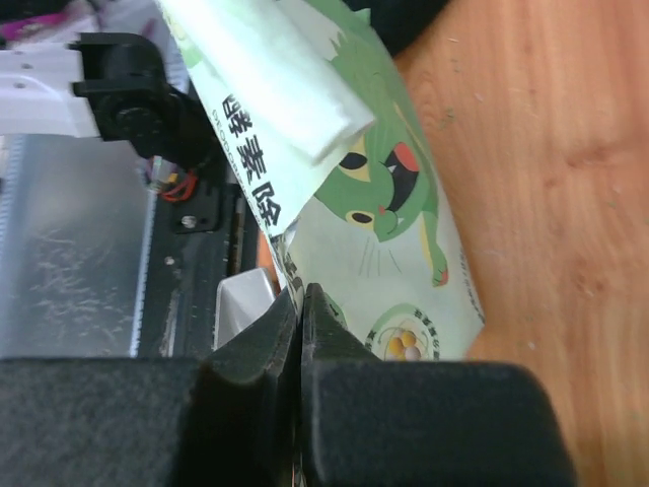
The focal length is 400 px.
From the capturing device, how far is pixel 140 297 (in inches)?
17.92

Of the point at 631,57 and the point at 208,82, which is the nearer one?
the point at 208,82

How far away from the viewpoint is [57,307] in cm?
52.7

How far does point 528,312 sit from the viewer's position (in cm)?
27.4

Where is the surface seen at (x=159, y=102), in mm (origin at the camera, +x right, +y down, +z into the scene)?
(-140, -119, 339)

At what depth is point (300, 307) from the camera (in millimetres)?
117

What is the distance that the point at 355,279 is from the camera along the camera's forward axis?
177 millimetres

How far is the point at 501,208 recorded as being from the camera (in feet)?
0.97

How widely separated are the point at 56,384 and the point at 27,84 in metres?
0.37

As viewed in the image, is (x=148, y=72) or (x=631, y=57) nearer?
(x=631, y=57)

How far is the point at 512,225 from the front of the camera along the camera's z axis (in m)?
0.29

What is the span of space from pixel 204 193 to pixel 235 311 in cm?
14.6

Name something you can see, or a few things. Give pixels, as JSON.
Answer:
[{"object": "bag", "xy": [375, 233]}]

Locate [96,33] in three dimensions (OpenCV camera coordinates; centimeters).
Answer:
(-19.1, -17.6, 33.2)

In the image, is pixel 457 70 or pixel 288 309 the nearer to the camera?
pixel 288 309

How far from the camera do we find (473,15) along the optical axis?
1.109 ft

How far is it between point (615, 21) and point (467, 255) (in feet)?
0.66
